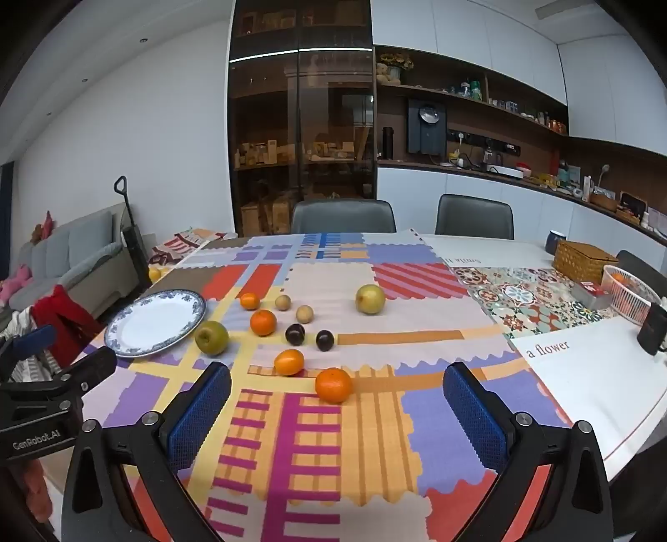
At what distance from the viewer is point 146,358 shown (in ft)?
0.993

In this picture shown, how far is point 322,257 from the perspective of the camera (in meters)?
0.651

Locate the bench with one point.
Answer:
[592, 376]

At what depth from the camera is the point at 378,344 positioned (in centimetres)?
35.1

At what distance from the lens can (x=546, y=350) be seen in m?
0.306

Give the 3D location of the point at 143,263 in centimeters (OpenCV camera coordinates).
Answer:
(-156.9, -19.4, 163.6)

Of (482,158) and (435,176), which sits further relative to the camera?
(482,158)

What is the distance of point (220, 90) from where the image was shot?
1260 mm

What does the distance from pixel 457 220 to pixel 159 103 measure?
7.245 ft

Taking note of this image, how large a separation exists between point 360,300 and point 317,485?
27.8cm

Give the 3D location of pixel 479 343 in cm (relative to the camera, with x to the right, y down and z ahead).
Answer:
(21.4, 8.4, 34.1)

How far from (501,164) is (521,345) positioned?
1.654 m

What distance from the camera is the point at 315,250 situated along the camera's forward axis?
27.67 inches

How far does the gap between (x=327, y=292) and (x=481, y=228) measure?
2.684ft

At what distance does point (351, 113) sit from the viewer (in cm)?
125.2

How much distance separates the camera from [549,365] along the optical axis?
0.912 ft

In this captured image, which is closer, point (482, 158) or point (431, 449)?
point (431, 449)

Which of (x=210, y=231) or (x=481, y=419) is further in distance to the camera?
(x=210, y=231)
